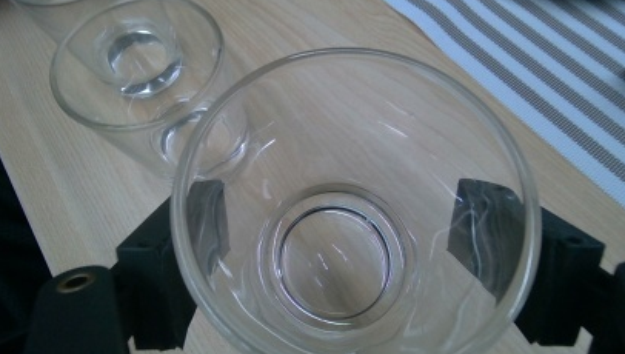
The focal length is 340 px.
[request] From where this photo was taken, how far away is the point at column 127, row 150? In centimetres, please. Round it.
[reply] 22
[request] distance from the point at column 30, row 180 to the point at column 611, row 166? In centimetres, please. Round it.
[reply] 37
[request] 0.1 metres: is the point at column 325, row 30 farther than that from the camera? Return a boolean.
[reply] True
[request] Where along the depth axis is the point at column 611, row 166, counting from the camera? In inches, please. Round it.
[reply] 8
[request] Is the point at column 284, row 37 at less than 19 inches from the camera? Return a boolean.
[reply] True
